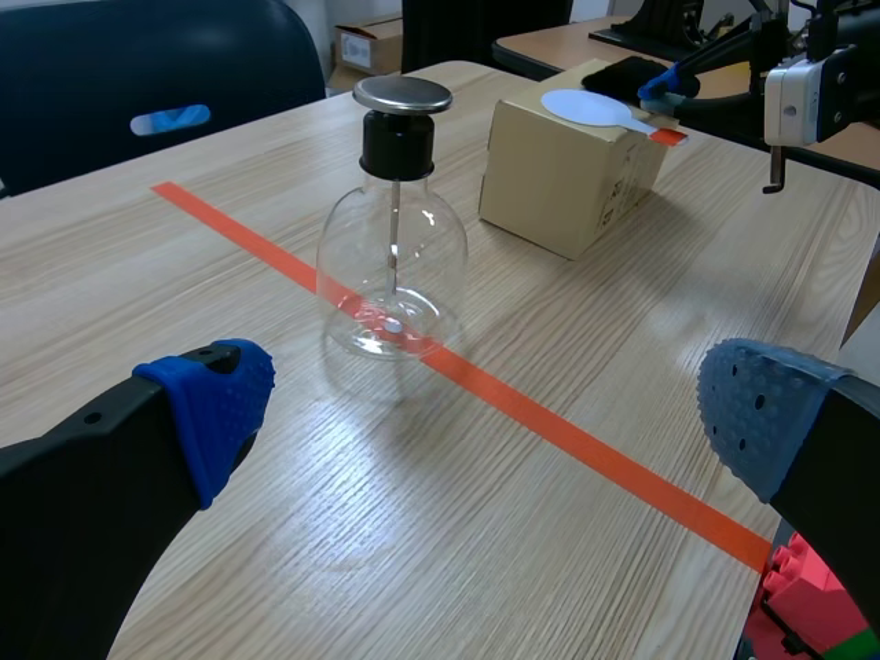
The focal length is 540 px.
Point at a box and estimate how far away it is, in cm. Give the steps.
Pixel: (564, 179)
Edge pixels: (512, 96), (607, 227)
Apparent size = √((607 - 512)² + (227 - 96)²) = 162 px
True size ≈ 13.4 cm
Distance from the camera = focal length · true size / apparent size = 540 · 13.4 / 162 = 44.7 cm
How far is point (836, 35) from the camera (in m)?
0.292
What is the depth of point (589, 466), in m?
0.302
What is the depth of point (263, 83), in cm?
78.1
